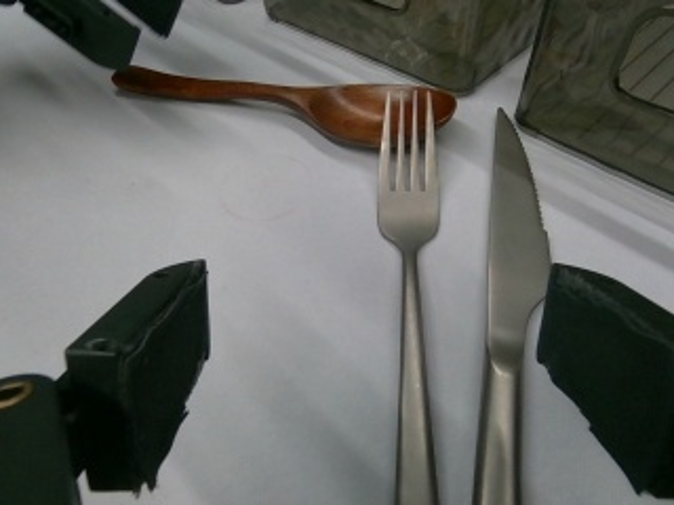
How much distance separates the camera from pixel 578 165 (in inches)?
7.30

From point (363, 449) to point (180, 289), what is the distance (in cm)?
7.8

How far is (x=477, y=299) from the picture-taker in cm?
15.3

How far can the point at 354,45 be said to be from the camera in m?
0.243

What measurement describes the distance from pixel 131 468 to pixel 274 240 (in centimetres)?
11.8

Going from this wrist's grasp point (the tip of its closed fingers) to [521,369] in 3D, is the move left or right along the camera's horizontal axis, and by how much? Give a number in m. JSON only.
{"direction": "right", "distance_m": 0.048}

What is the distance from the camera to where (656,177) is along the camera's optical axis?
0.170 meters

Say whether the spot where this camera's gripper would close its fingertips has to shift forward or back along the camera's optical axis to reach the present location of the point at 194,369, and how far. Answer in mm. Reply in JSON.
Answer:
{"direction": "back", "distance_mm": 31}

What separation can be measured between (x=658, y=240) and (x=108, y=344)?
17.5 centimetres

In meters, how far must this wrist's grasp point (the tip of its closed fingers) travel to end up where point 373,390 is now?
0.041

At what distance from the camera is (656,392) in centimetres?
6.9

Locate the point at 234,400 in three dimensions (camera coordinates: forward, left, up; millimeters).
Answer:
(138, 31, -45)

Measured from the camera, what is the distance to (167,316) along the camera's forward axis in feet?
0.229

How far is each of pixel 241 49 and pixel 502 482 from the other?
250mm

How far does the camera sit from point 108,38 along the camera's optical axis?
0.180 metres

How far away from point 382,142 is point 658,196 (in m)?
0.107

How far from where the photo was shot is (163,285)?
78 millimetres

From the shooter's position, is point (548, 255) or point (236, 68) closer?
point (548, 255)

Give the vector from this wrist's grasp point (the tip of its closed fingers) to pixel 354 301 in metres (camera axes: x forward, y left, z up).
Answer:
(0.044, 0.001, -0.008)

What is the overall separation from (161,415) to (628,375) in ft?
0.245

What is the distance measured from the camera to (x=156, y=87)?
0.238 metres

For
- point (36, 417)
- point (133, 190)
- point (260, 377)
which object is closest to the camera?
point (36, 417)

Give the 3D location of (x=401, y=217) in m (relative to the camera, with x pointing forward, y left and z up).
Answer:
(0.175, -0.024, 0.013)

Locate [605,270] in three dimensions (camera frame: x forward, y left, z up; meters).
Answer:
(0.155, -0.090, -0.006)

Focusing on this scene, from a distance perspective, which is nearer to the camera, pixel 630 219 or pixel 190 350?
pixel 190 350

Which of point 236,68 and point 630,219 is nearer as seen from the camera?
point 630,219

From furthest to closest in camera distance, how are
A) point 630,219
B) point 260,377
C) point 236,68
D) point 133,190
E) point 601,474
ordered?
point 236,68, point 133,190, point 630,219, point 260,377, point 601,474
